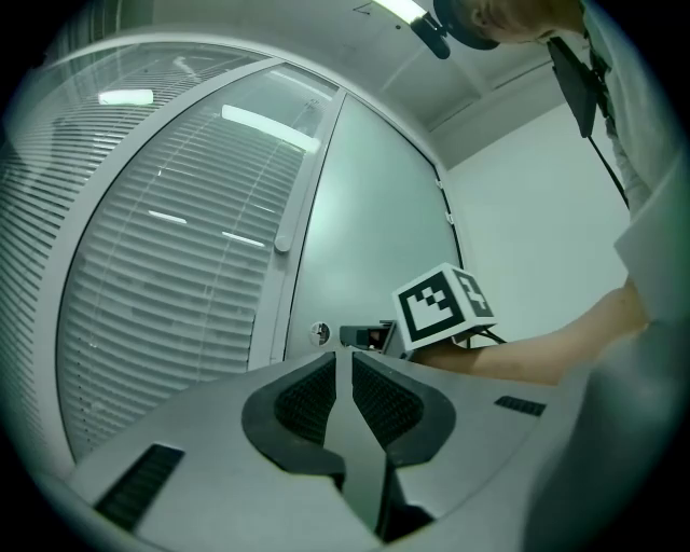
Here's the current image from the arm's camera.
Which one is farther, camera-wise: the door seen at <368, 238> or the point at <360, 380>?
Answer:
door seen at <368, 238>
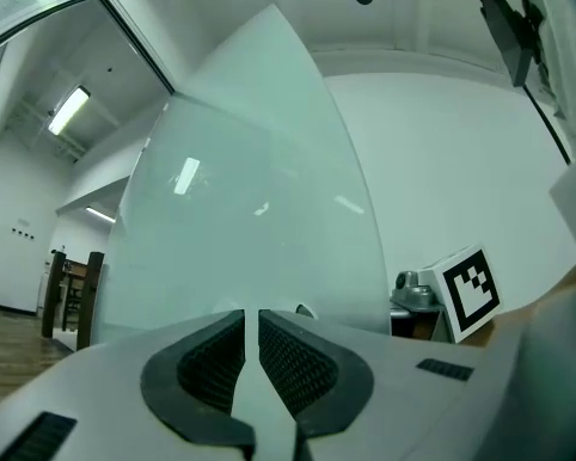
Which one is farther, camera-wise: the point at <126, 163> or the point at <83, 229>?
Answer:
point at <83, 229>
